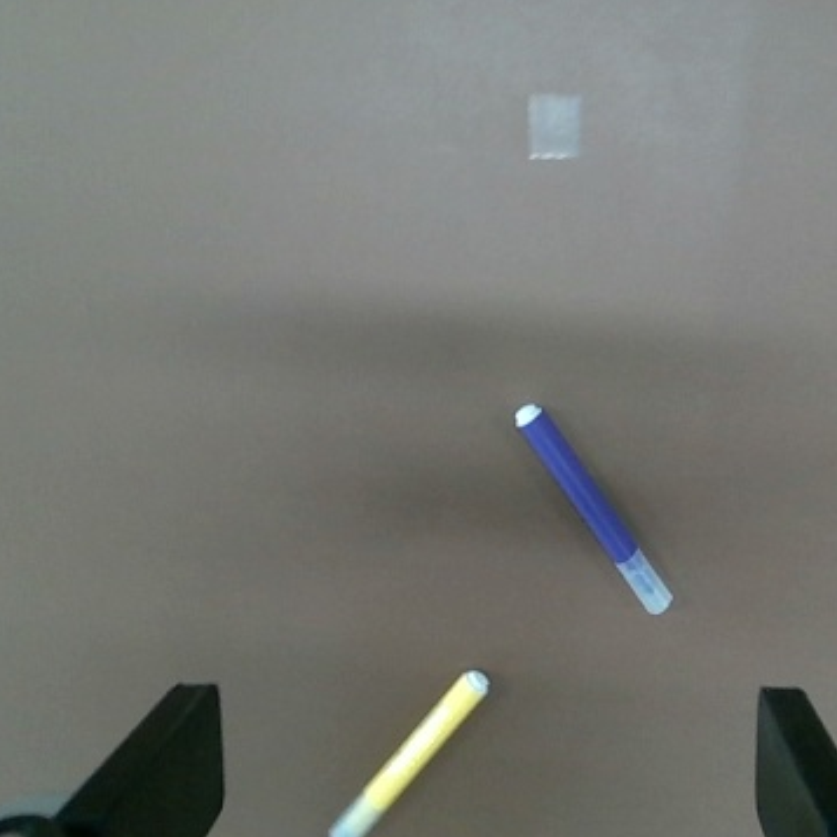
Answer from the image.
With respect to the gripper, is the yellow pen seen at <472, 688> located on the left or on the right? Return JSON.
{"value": "left"}

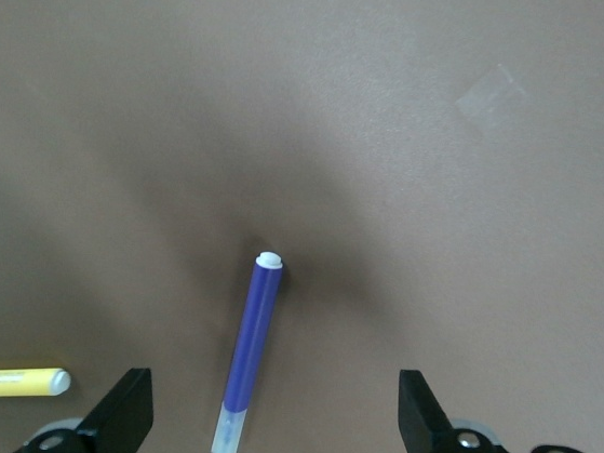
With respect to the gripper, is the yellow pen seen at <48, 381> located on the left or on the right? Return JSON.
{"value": "left"}

